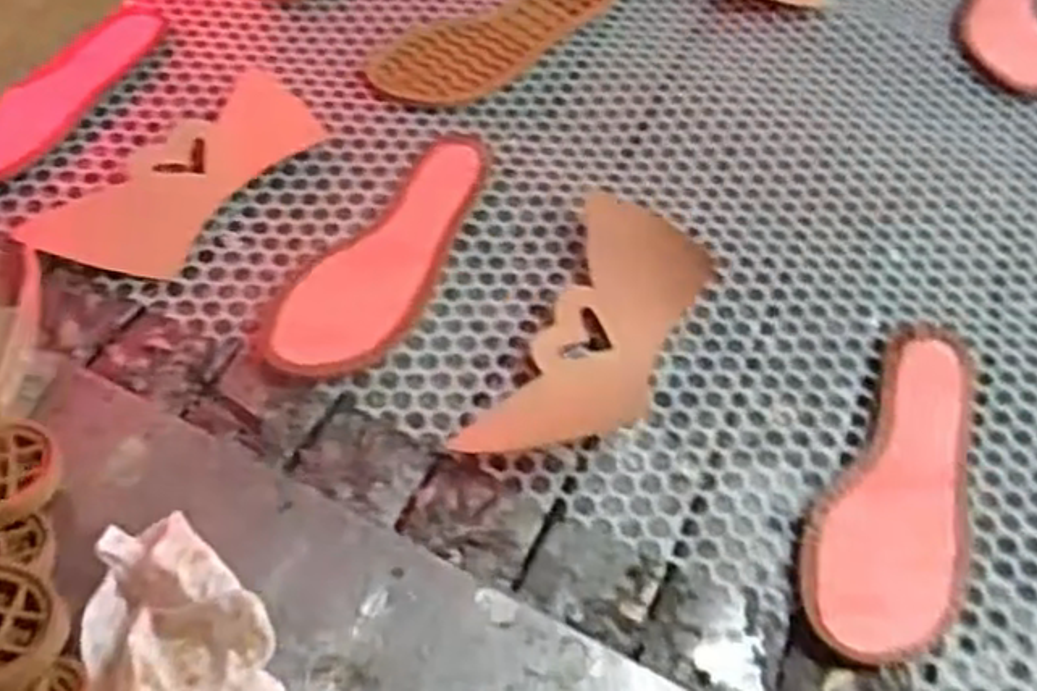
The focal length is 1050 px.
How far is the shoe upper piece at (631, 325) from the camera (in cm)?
62.2
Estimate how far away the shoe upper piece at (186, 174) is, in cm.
68.9
